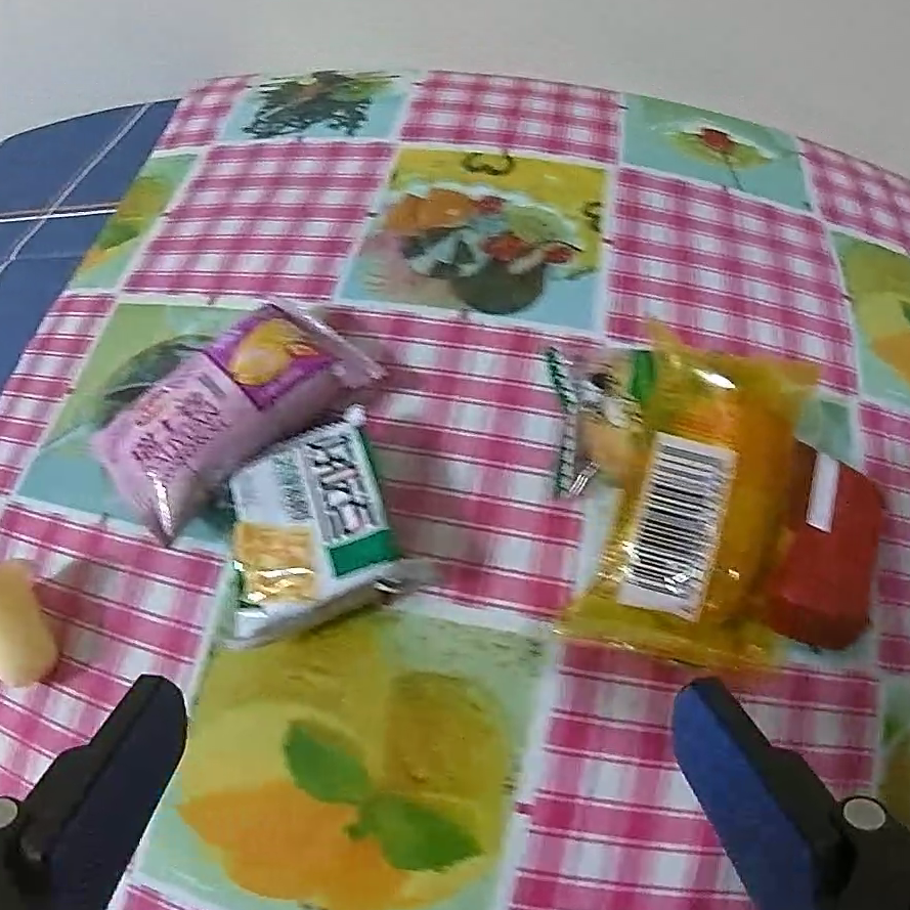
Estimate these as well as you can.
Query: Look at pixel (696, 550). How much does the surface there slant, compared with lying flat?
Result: 28°
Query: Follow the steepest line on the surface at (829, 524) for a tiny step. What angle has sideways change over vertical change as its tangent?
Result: 87°
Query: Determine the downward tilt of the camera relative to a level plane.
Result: 59°
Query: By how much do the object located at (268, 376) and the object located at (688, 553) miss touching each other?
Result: 4 inches
